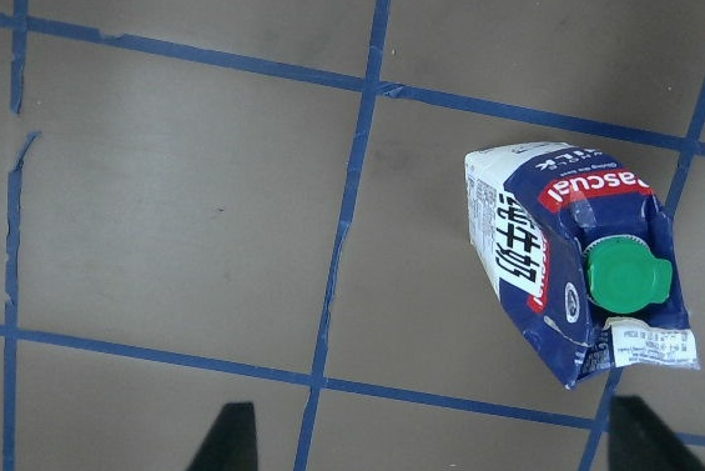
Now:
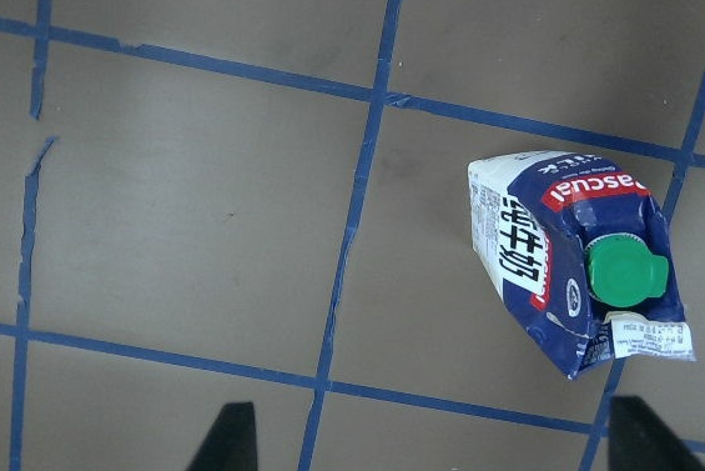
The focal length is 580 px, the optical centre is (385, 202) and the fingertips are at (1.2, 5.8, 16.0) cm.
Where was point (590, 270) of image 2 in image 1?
[589, 274]
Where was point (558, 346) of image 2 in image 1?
[556, 353]
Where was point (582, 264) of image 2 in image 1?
[580, 268]
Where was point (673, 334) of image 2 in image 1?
[676, 341]
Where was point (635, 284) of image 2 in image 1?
[637, 289]
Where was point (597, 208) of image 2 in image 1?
[596, 208]
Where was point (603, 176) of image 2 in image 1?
[603, 174]
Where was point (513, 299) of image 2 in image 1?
[510, 299]
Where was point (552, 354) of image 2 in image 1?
[549, 361]
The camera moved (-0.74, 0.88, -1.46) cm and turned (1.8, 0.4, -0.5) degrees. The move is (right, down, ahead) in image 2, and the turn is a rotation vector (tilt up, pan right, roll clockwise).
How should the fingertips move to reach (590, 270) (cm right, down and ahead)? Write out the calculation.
Same point in image 1: (589, 274)
Lens distortion: small
Corrected for the turn = (589, 274) rotated by (-1.8, -0.4, 0.5) degrees = (585, 294)
Parallax in y = 294 - 270 = 24 px
Pixels from centre = 294 - 202 = 92 px
Depth = (focal length * move down - pixels from centre * move ahead) / parallax = (580 * 0.88 - 92 * (-1.46)) / 24 = (510.4 - (-134.32)) / 24 = 644.72 / 24 = 26.9 cm
Right of the camera = (x - centre x) * depth / focal length = (590 - 385) * 26.9 / 580 = 9.5 cm
Down from the camera = (y - centre y) * depth / focal length = (270 - 202) * 26.9 / 580 = 3.2 cm
From the fingertips = (right, down, depth) - fingertips = (9.5, 3.2, 26.9) - (1.2, 5.8, 16.0) = (8.3, -2.6, 10.9) cm
Between the fingers? no
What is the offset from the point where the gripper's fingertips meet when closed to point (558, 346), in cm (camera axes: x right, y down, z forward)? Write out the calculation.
Same point in image 1: (556, 353)
Lens distortion: small
Corrected for the turn = (556, 353) rotated by (-1.8, -0.4, 0.5) degrees = (552, 374)
Parallax in y = 374 - 346 = 28 px
Pixels from centre = 374 - 202 = 172 px
Depth = (focal length * move down - pixels from centre * move ahead) / parallax = (580 * 0.88 - 172 * (-1.46)) / 28 = (510.4 - (-251.12)) / 28 = 761.52 / 28 = 27.2 cm
Right of the camera = (x - centre x) * depth / focal length = (558 - 385) * 27.2 / 580 = 8.1 cm
Down from the camera = (y - centre y) * depth / focal length = (346 - 202) * 27.2 / 580 = 6.8 cm
From the fingertips = (right, down, depth) - fingertips = (8.1, 6.8, 27.2) - (1.2, 5.8, 16.0) = (6.9, 1.0, 11.2) cm
Between the fingers? no
